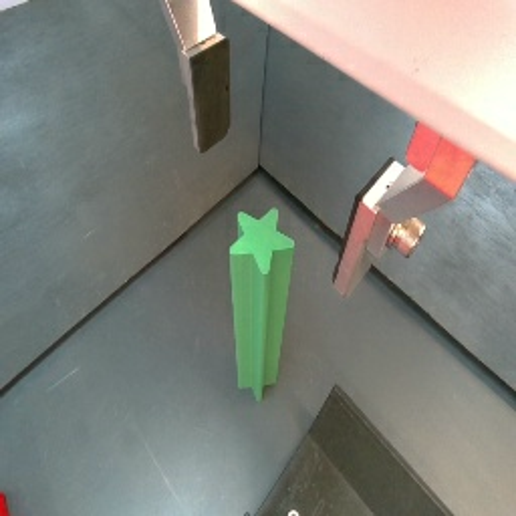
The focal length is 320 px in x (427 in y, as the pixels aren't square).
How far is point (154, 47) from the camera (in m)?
0.34
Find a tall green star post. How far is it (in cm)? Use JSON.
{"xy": [259, 307], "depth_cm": 18.3}
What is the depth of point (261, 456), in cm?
26.0
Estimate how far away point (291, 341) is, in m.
0.31
